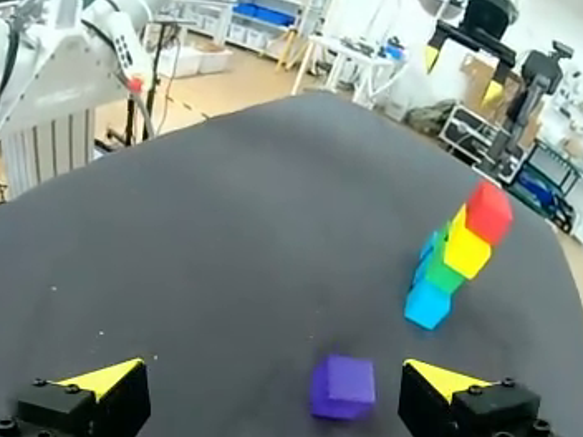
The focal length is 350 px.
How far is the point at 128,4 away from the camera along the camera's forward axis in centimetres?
53.8

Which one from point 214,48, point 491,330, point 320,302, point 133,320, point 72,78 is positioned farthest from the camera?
point 214,48

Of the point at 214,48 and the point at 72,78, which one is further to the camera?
the point at 214,48

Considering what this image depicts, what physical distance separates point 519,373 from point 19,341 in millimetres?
417

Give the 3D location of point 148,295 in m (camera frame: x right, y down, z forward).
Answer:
(-0.098, 0.051, 0.221)

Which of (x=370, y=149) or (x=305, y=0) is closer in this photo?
(x=370, y=149)

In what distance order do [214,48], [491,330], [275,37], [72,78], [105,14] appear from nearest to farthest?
[491,330] → [72,78] → [105,14] → [214,48] → [275,37]

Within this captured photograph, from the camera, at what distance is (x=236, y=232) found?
303 mm

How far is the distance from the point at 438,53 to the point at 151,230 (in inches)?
17.79

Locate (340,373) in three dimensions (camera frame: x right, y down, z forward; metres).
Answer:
(0.028, 0.089, 0.187)

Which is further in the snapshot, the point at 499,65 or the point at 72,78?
the point at 72,78

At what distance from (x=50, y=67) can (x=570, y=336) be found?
34.41 inches

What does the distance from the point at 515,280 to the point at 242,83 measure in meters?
3.329

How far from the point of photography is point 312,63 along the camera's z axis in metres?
4.156

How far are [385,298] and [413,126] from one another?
4354mm

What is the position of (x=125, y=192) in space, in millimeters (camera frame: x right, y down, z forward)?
(-152, -25, 295)

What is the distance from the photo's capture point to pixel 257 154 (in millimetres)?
430

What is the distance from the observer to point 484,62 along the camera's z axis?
3.458 m

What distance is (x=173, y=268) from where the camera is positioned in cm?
24.7

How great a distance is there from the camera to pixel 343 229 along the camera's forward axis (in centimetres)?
36.2

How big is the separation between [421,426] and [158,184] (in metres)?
0.306

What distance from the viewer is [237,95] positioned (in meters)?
2.973

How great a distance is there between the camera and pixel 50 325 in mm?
174
